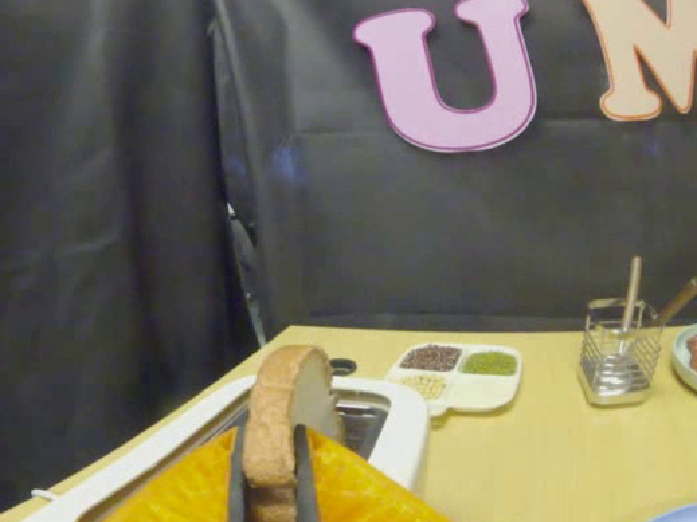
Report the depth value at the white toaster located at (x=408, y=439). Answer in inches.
6.8 in
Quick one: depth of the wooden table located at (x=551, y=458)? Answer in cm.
33.6 cm
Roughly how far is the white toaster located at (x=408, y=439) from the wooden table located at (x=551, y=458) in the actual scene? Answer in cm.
26.0 cm
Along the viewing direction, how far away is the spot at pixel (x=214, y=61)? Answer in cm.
82.2 cm
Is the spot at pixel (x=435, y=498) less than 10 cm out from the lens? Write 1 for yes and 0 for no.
0
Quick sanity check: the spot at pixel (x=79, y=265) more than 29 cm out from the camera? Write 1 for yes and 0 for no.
1
